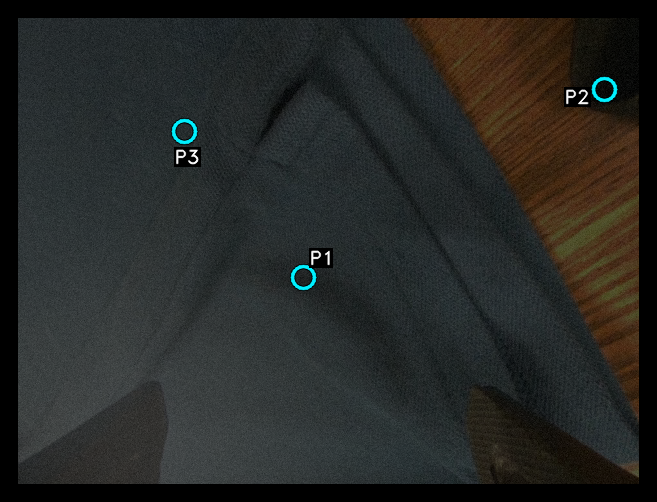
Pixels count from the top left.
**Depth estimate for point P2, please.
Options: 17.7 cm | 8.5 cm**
8.5 cm

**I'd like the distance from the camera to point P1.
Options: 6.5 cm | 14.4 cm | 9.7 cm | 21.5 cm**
14.4 cm

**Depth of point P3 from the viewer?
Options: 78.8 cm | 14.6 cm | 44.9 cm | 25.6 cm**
14.6 cm

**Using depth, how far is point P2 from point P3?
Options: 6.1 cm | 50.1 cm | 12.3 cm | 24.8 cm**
12.3 cm

